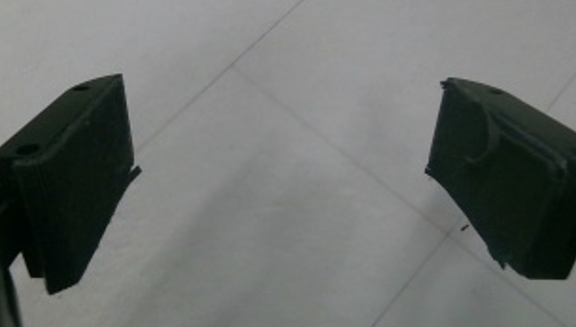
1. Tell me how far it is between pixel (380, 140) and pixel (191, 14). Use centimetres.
around 9.1 centimetres
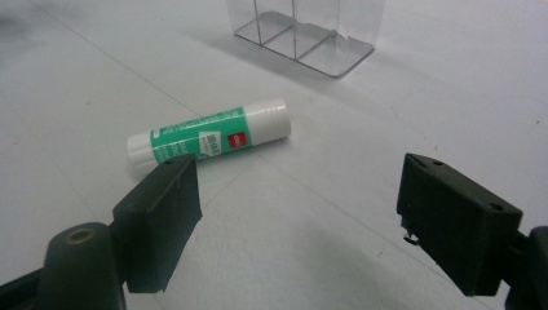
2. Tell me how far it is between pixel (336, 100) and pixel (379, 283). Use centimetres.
around 12.6 centimetres
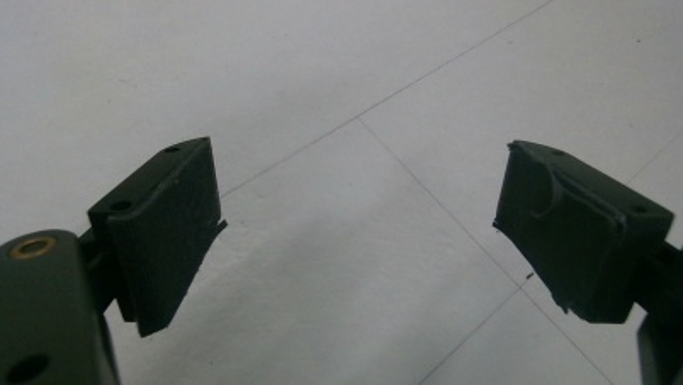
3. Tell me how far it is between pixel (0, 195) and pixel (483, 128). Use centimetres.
around 19.1 centimetres
